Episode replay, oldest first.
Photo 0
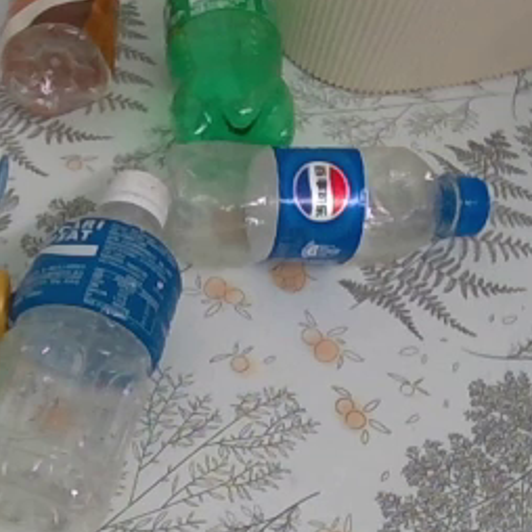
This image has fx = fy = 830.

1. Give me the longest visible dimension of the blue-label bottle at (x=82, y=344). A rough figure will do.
0.16 m
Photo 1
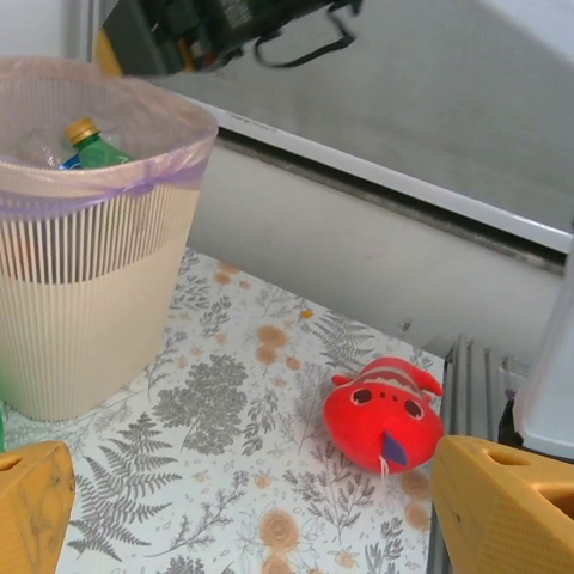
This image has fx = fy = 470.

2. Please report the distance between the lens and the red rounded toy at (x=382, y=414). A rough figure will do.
0.49 m
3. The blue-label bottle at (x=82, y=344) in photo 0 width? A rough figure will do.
0.06 m
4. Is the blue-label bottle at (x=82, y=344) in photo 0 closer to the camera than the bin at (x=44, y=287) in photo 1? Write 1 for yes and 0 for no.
1
